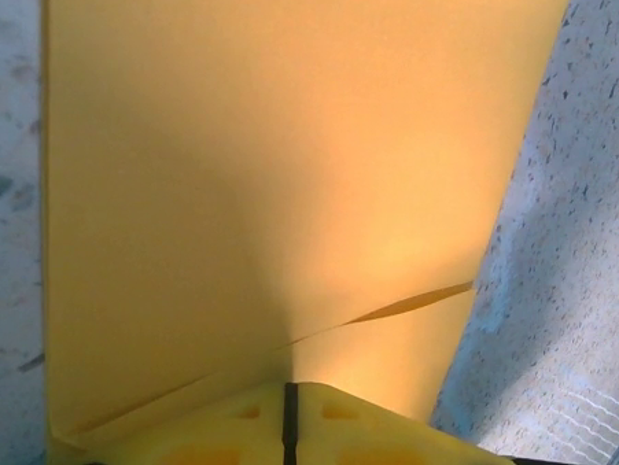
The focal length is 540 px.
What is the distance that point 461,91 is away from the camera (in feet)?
0.324

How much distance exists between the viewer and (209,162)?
65 mm

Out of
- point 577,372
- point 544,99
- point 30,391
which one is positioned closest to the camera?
point 30,391

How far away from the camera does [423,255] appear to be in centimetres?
11.1

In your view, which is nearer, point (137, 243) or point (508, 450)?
point (137, 243)

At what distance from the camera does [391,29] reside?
0.261 feet

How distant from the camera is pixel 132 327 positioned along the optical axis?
0.215 ft

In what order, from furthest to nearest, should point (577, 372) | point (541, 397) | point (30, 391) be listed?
1. point (577, 372)
2. point (541, 397)
3. point (30, 391)

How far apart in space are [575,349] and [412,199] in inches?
7.13

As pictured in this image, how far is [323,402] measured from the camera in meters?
0.081

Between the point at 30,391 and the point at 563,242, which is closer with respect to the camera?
the point at 30,391

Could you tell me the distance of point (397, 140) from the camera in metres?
0.090

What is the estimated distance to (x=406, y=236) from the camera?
104mm

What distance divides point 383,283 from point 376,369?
0.022 m

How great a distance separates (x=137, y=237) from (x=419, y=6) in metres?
0.055

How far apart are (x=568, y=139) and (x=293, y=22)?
108 millimetres

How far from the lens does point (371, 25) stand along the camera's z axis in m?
0.076

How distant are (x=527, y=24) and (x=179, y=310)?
0.088 m

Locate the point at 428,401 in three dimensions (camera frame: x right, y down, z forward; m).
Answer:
(0.031, 0.044, 0.141)

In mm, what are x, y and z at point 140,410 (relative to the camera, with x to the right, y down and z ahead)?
(-23, 24, 72)

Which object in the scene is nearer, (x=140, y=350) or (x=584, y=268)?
(x=140, y=350)

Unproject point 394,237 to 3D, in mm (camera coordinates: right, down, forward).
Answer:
(16, 1, 101)
